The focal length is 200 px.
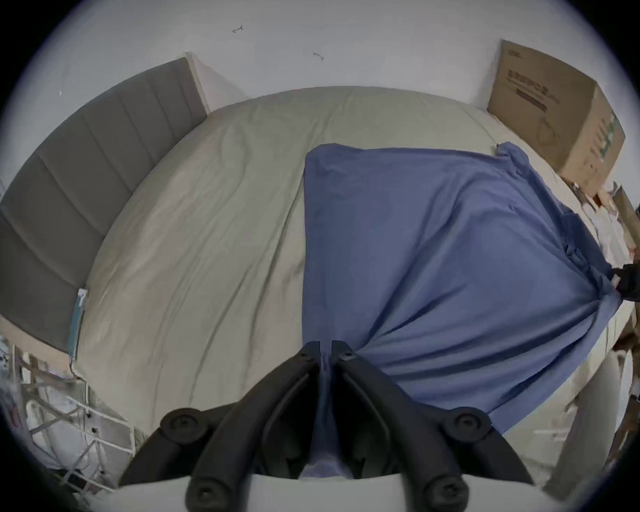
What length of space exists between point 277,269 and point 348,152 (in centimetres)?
24.4

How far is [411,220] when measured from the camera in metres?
0.219

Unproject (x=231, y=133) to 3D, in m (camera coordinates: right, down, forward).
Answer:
(-0.247, -0.342, 0.456)

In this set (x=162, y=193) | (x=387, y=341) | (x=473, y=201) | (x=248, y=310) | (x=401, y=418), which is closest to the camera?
(x=401, y=418)

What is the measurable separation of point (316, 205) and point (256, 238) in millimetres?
87

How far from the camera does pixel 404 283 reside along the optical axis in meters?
0.179

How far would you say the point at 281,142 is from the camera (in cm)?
37.2

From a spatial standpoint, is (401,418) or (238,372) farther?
(238,372)

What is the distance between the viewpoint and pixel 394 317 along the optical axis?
15.9cm

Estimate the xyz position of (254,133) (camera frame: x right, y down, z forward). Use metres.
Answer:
(-0.165, -0.307, 0.425)

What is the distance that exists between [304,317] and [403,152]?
0.321 m

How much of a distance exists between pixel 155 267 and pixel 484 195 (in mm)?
518

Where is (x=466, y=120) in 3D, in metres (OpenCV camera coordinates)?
(0.502, -0.476, 0.458)

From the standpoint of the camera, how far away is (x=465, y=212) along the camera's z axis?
22.3 centimetres

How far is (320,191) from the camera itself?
267mm

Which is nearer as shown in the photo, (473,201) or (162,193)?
(473,201)

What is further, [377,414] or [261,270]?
[261,270]

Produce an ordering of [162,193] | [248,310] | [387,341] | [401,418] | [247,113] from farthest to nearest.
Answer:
[247,113] → [162,193] → [248,310] → [387,341] → [401,418]

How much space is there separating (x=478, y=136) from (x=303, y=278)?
0.636 metres

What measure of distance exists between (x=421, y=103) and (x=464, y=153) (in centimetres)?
42.1

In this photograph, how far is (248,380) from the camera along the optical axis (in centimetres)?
15.2

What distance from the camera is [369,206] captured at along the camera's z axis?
23.8 cm

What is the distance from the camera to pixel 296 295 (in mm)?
194
